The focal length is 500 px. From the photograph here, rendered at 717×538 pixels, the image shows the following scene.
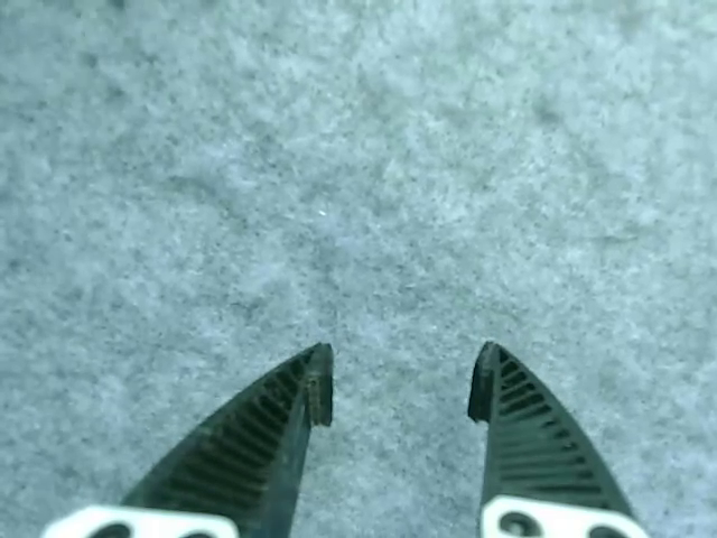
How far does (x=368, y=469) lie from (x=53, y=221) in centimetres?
10.5

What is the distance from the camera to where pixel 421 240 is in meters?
0.135

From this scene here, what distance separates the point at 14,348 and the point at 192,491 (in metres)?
0.084

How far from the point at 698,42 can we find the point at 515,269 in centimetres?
8.1

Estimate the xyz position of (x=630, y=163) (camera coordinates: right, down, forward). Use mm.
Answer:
(71, -29, 139)

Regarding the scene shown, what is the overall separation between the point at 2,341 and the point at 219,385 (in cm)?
5.6

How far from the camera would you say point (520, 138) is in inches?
5.35

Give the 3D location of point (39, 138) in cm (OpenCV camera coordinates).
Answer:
(-8.4, -3.3, 12.9)

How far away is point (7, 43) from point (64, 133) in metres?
0.027

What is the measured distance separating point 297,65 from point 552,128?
0.070 meters

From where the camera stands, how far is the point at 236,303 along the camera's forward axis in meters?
0.133

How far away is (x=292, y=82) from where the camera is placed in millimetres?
131

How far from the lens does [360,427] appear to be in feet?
0.448

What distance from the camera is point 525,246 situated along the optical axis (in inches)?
5.40

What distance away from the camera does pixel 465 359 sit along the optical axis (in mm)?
137

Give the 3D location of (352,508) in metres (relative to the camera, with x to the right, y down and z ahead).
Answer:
(-0.005, 0.065, 0.137)

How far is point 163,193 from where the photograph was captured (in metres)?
0.131

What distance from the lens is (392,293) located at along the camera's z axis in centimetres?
13.5
